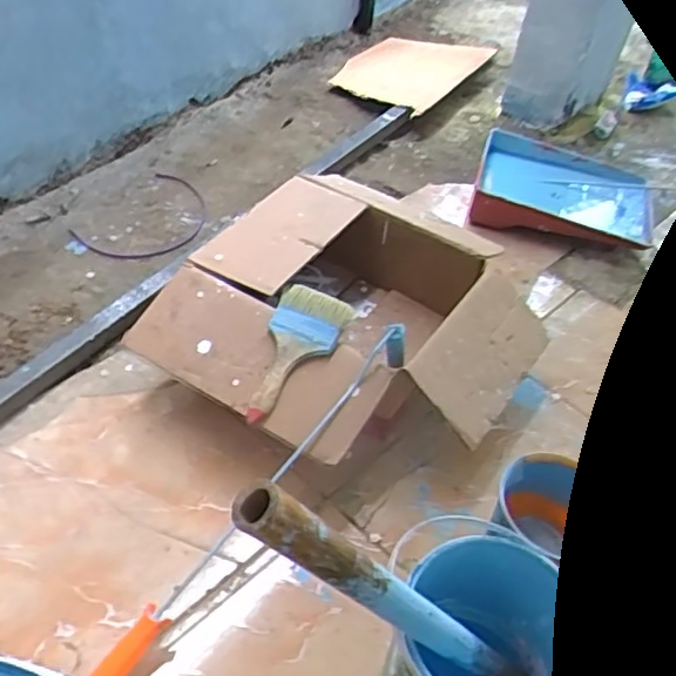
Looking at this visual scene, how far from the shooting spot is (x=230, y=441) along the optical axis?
3.285ft

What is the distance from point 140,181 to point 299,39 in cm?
61.4

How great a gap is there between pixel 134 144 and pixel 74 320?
48.7cm

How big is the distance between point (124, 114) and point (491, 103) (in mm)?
878

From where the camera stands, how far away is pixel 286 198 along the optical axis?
115.8 cm

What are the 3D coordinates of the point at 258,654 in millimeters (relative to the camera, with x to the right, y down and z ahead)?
(-89, 355, 801)

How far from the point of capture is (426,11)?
210.4 centimetres

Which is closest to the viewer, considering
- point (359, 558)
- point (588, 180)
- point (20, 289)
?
point (359, 558)

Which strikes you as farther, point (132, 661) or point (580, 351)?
point (580, 351)

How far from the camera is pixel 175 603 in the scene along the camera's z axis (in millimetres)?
826

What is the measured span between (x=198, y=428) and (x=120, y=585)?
0.808ft

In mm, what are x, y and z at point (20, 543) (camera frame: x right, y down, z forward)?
(-382, 248, 858)

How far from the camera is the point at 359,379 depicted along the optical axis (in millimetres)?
901

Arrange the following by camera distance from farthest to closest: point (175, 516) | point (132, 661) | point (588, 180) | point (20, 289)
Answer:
point (588, 180)
point (20, 289)
point (175, 516)
point (132, 661)

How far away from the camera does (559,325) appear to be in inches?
48.35

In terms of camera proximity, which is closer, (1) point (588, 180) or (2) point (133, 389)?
(2) point (133, 389)

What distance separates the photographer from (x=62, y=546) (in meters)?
0.865

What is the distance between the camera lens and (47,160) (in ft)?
4.357

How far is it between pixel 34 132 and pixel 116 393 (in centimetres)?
54.5

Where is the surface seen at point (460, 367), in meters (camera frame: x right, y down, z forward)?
(0.165, 0.040, 0.960)

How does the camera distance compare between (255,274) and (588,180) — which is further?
(588,180)

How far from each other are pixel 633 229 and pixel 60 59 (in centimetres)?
109.6

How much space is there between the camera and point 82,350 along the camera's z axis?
1046 millimetres
